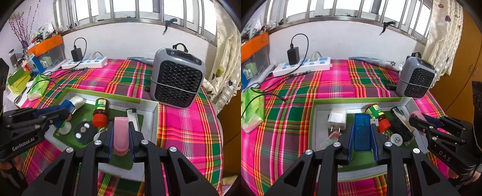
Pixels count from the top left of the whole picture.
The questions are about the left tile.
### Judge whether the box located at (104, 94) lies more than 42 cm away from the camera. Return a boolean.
False

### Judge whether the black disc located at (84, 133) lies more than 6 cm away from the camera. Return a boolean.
True

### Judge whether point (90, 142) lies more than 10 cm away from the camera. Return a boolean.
False

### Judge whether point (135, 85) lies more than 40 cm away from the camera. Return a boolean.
False

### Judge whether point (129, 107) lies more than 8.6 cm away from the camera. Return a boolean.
True

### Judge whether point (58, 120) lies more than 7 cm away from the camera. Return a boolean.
True

